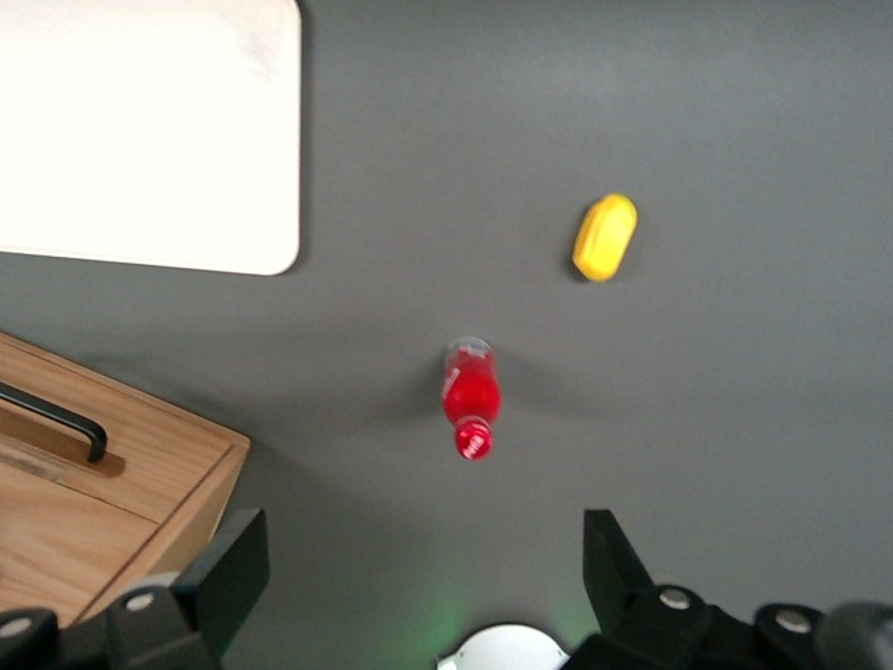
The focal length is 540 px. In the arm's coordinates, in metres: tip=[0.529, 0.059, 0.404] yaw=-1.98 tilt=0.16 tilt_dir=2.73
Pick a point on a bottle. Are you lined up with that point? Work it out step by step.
Bottle: pixel (470, 398)
Going straight down, the gripper lands at: (444, 274)
Offset right in the image ≈ 0.022 m
Offset up in the image ≈ -0.080 m
Image right, in the arm's axes = (cos(yaw), sin(yaw)) = (cos(-1.98), sin(-1.98)) = (-0.398, -0.917)
Image up, in the arm's axes = (-sin(yaw), cos(yaw)) = (0.917, -0.398)
Move = offset right · image right + offset up · image up = 0.022 · (-0.398, -0.917) + (-0.080) · (0.917, -0.398) = (-0.082, 0.012) m
Target = tip + move = (0.529, 0.059) + (-0.082, 0.012) = (0.447, 0.071) m
Distance to move = √((-0.082)² + 0.012²) = 0.083 m
Lined up (within 0.02 m)? 0.083 ≥ 0.02, so no
